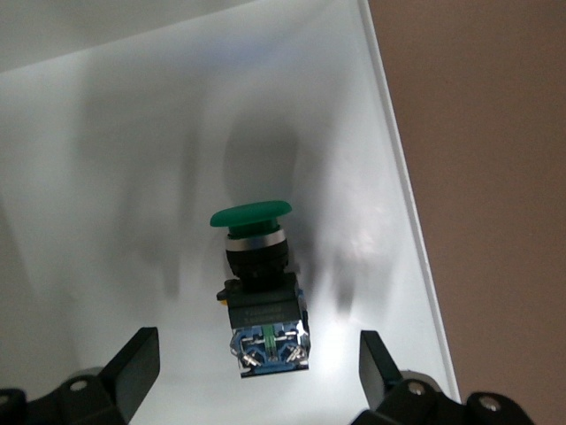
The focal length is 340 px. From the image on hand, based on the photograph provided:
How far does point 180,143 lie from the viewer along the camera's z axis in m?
0.185

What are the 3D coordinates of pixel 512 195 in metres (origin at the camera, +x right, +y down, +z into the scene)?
(0.165, -0.014, 0.247)

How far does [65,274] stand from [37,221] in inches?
1.30

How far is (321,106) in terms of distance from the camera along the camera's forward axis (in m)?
0.181

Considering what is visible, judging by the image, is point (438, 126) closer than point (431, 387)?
No

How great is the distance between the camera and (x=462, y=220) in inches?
9.84

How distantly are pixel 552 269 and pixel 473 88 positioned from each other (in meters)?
0.144

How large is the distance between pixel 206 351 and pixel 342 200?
4.51 inches

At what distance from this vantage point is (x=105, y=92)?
18.4cm

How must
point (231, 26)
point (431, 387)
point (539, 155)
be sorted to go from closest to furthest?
point (431, 387) → point (231, 26) → point (539, 155)

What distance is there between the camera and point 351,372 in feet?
0.638

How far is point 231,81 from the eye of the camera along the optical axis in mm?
181

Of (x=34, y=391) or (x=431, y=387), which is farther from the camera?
(x=34, y=391)

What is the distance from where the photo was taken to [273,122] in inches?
7.19

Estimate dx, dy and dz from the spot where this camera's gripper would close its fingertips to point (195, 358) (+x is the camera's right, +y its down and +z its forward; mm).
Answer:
(-40, 22, 30)

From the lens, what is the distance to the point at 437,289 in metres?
0.255

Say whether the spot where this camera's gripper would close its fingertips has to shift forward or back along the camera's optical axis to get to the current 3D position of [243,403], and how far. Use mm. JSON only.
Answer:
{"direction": "forward", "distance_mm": 32}

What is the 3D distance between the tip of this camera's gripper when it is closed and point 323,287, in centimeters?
4.6

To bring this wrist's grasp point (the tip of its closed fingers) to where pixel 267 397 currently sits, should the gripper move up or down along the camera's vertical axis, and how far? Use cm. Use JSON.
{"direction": "down", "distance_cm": 4.5}

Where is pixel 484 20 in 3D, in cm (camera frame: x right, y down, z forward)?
(14.0, -13.6, 23.9)

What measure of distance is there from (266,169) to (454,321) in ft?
0.614

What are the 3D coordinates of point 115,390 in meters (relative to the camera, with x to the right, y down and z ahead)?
(-0.056, 0.059, 0.113)

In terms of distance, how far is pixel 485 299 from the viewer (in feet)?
0.831

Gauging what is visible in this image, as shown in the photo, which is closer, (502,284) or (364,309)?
(364,309)

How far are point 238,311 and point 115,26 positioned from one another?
15.7 cm

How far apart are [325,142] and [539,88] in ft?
0.579

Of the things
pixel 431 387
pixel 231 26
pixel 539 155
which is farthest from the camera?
pixel 539 155
